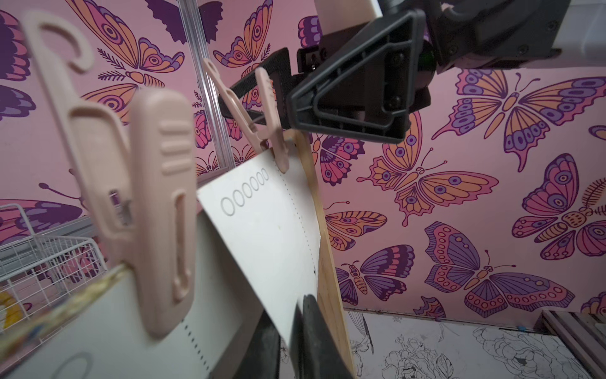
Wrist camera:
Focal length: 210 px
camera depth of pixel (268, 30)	21.0 in.
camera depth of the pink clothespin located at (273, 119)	4.7 in.
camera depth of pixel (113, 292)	2.0 in.
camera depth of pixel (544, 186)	16.2 in.
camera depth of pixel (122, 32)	17.5 in.
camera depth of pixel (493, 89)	15.8 in.
